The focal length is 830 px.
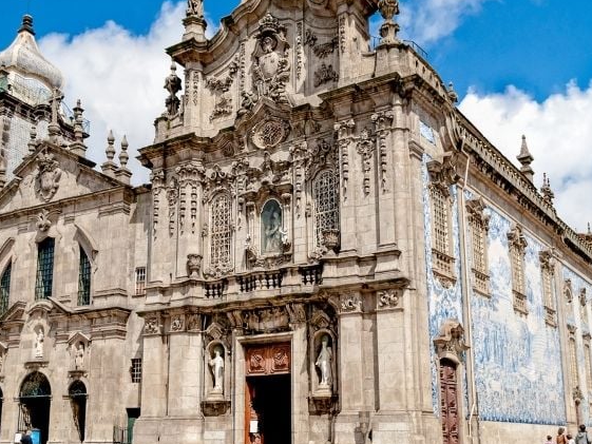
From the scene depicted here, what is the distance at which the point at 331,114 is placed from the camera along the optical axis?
2629 cm

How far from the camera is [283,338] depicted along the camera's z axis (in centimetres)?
2564

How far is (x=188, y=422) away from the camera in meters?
26.5

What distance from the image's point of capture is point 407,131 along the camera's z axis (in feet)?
81.8

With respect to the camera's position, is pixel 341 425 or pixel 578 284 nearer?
pixel 341 425

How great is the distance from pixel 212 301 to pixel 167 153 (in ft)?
19.2

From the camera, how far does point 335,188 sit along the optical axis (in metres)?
26.0

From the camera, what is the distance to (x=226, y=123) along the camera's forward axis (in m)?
29.0

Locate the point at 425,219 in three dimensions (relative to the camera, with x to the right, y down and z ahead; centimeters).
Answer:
(390, -7, 2504)

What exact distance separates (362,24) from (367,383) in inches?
457

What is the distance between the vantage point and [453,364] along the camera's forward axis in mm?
25281

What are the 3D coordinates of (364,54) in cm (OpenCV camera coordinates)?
(218, -534, 2633)

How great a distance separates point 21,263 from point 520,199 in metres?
20.6

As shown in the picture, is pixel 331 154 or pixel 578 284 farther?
pixel 578 284

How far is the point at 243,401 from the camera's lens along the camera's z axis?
26247 mm

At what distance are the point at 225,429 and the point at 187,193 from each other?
808cm

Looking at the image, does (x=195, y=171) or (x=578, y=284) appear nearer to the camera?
(x=195, y=171)

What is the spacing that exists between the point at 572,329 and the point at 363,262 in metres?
18.7

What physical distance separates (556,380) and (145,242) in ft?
58.8

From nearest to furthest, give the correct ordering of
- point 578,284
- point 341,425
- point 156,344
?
1. point 341,425
2. point 156,344
3. point 578,284

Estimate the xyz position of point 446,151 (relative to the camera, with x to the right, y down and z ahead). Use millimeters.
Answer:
(4951, -2322, 27308)

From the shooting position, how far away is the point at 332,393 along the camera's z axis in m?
24.2

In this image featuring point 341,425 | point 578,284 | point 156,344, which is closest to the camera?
point 341,425
